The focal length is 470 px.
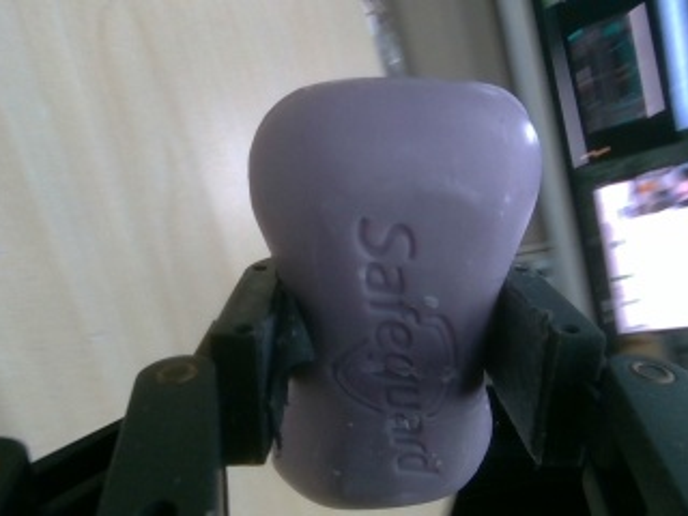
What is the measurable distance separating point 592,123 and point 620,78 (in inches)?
8.17

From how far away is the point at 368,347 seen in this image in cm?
7.5

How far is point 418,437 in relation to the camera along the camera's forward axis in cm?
8.1

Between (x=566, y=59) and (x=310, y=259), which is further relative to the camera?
(x=566, y=59)

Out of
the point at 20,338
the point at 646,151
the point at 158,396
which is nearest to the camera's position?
the point at 158,396

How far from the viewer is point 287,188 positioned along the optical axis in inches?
2.68

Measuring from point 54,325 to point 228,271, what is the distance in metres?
0.091

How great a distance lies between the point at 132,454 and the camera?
0.159 ft

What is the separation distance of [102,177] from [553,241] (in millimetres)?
2183

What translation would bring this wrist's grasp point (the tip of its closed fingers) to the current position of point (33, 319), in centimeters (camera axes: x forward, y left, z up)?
(4.5, 11.4, -1.4)

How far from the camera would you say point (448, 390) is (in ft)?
0.257

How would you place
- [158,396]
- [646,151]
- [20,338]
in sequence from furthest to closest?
[646,151]
[20,338]
[158,396]

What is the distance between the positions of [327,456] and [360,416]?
1.1 centimetres

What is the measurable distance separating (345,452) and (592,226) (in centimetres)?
244.7

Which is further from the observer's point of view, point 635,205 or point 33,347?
point 635,205

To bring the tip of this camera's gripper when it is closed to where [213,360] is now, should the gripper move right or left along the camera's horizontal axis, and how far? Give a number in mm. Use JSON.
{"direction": "left", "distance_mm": 26}

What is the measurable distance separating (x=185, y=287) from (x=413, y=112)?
0.571 ft

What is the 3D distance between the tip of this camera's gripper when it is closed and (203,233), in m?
0.143

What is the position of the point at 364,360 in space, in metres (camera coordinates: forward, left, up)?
(0.076, -0.003, -0.016)

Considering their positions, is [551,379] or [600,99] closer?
[551,379]

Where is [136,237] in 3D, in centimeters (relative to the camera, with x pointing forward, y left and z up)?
(19.8, 8.8, 0.9)

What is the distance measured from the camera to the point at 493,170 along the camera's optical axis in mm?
67

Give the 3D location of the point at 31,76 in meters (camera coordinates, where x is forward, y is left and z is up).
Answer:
(0.170, 0.115, 0.067)

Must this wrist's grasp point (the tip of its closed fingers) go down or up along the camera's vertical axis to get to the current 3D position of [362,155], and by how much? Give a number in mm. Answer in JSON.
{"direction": "up", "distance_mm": 21}

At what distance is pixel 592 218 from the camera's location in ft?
7.243

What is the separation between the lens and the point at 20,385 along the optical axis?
15.1cm

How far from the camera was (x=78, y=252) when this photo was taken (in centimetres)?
17.5
